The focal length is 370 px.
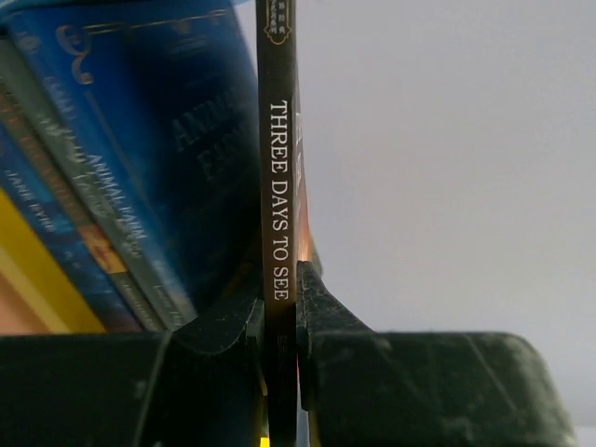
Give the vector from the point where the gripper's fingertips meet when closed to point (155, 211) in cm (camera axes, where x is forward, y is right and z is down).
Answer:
(-1.4, -4.8, -2.2)

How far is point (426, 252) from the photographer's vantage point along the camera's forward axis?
1.817 ft

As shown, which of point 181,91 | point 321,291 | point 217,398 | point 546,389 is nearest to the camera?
point 546,389

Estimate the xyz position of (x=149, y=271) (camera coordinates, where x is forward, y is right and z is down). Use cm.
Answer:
(14.3, -5.9, 1.7)

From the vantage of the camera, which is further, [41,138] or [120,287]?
[120,287]

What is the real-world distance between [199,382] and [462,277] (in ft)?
1.900

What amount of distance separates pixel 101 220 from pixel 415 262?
1.650ft

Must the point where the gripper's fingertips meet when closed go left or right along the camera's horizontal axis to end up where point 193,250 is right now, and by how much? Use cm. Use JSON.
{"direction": "left", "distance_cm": 3.8}

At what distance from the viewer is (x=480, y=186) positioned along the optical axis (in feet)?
1.560

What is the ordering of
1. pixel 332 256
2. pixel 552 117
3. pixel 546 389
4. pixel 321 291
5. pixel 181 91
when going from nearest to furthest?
pixel 546 389
pixel 321 291
pixel 181 91
pixel 552 117
pixel 332 256

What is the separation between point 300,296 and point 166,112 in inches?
3.68

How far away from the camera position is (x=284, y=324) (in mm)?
100

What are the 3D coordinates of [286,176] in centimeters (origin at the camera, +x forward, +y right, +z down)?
(8.9, -0.3, -1.3)

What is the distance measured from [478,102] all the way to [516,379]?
464 mm

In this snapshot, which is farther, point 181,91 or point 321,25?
point 321,25

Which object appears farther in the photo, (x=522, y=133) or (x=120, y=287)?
(x=522, y=133)

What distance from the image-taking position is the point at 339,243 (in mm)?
581

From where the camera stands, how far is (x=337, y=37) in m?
0.430

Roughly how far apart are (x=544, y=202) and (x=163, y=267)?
494 millimetres

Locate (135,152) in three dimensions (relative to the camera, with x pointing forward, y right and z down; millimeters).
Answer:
(129, -59, -27)

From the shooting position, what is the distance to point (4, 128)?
0.126 metres

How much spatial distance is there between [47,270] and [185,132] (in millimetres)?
88

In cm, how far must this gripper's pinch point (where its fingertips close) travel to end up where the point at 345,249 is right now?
44.2

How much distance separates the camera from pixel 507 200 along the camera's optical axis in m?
0.476

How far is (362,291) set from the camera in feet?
2.035

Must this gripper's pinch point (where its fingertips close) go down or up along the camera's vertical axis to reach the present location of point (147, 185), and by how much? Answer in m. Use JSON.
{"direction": "up", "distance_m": 0.032}

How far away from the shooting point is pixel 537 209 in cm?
47.3
